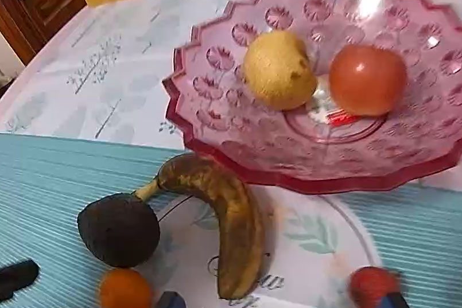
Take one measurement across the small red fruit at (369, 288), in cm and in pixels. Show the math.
Actual span ≈ 3.0 cm
Edges: (354, 304), (387, 269)
Span in pixels = √((387 - 354)² + (304 - 269)²) = 48 px
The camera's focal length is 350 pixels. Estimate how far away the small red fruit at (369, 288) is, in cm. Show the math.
Depth = focal length × actual span / span in pixels = 350 × 3.0 / 48 = 21.9 cm
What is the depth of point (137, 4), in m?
0.517
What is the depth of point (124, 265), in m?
0.236
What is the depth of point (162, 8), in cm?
48.3
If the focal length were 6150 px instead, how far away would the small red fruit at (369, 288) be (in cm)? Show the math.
Depth = focal length × actual span / span in pixels = 6150 × 3.0 / 48 = 384.4 cm
